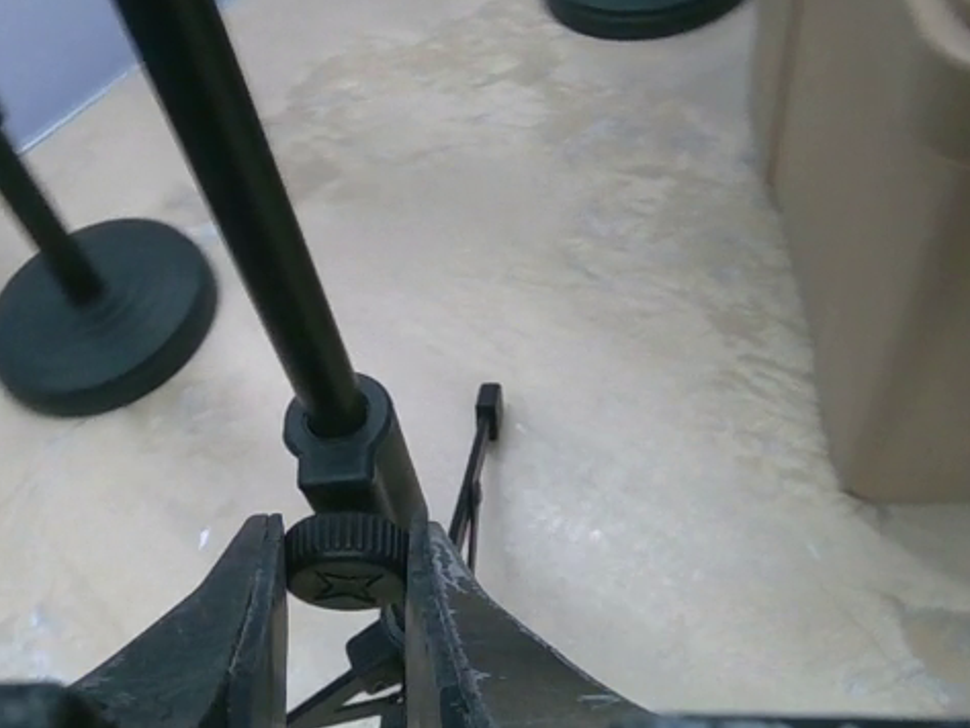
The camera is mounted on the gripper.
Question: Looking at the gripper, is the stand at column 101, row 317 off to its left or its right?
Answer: Left, no doubt.

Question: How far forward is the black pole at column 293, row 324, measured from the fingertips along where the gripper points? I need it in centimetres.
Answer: 2.8cm from the fingertips.

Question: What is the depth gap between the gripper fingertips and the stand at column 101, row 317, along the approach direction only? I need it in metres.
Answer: Around 0.222m to go.

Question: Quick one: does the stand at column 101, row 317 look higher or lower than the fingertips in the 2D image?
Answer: In the 2D image, the stand at column 101, row 317 appears higher than the fingertips.

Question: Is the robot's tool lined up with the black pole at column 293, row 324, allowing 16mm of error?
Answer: No.

